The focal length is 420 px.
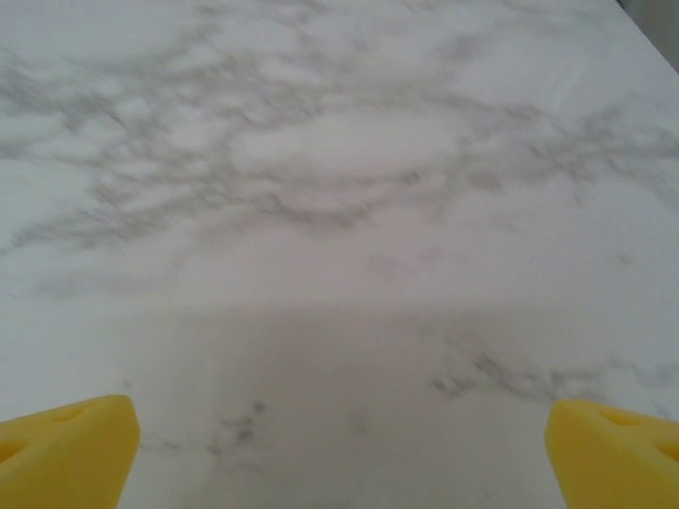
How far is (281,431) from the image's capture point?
0.14m

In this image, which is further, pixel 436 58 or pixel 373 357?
pixel 436 58

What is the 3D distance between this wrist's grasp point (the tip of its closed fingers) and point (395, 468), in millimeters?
60

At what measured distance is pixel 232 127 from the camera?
228mm

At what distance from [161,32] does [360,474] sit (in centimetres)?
29.2

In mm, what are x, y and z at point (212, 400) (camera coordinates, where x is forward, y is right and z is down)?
(149, -45, 51)

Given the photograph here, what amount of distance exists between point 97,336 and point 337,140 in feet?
0.48

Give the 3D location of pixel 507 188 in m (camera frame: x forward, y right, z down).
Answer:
(0.210, 0.084, -0.035)

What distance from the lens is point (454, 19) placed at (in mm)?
298

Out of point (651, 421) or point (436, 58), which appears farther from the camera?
point (436, 58)

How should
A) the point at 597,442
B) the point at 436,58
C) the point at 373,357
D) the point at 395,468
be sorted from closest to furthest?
the point at 597,442
the point at 395,468
the point at 373,357
the point at 436,58

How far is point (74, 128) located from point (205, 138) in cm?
7.1

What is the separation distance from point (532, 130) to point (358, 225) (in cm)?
12.1

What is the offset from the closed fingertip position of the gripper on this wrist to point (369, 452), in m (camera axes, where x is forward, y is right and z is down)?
(0.048, 0.010, 0.031)

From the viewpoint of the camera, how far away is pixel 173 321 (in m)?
0.17

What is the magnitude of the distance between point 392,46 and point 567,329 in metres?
0.21

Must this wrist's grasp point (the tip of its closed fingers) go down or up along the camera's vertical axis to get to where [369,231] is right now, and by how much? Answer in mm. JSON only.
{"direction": "up", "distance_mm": 47}

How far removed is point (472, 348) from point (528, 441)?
1.45 inches

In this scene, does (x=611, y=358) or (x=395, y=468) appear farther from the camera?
(x=611, y=358)

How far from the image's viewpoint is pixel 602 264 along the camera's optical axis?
186 millimetres

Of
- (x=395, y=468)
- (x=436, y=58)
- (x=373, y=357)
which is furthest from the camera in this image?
(x=436, y=58)

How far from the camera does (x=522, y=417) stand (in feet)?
0.49

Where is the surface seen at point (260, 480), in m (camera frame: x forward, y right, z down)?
(0.136, -0.026, 0.073)

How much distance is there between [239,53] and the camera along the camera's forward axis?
0.27 m

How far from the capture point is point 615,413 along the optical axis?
8.1 centimetres

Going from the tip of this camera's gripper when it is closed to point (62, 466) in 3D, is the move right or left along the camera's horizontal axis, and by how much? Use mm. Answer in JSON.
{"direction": "left", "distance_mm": 47}

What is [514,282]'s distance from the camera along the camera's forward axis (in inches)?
7.06
